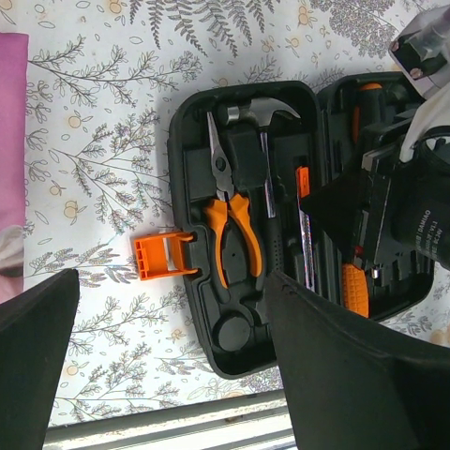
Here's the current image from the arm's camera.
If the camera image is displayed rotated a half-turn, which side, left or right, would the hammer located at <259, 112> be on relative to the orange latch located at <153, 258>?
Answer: Left
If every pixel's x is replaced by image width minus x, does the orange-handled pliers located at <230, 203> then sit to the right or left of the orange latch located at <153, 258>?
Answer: Left
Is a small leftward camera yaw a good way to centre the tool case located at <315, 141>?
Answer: No
